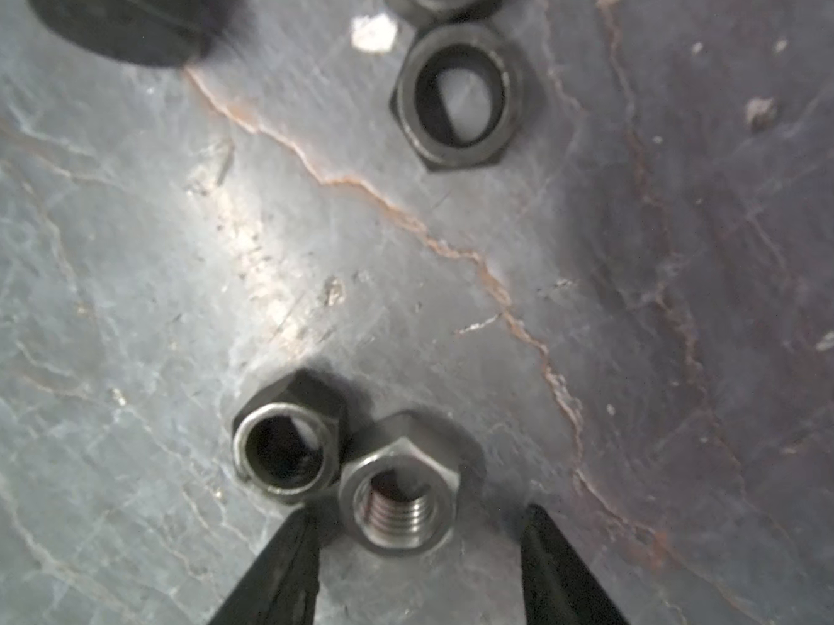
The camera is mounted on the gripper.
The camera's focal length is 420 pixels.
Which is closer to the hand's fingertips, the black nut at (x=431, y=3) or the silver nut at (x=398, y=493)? The silver nut
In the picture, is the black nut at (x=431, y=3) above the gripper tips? Yes
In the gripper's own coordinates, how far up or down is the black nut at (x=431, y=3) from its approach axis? Up: 3.8 inches
